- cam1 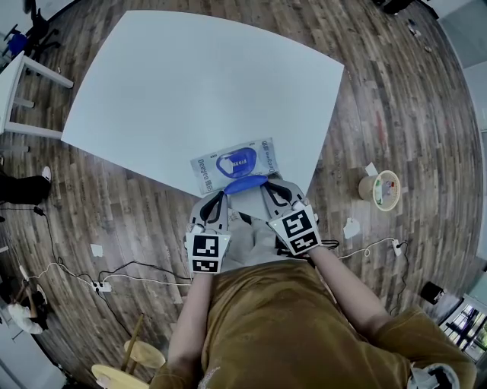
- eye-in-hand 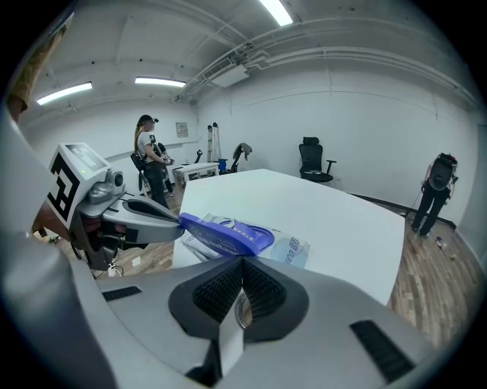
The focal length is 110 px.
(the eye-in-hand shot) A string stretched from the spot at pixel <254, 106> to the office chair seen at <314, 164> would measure 202 centimetres.
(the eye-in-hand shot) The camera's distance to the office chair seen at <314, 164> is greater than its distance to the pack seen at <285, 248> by 193 centimetres.
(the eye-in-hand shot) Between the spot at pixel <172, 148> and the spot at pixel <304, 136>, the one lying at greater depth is the spot at pixel <172, 148>.
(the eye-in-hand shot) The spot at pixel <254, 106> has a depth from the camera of 246 centimetres.
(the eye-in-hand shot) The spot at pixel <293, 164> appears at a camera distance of 251 centimetres.
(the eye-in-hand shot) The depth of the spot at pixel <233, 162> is 267 centimetres.
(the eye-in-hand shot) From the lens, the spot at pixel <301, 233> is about 23 centimetres away.
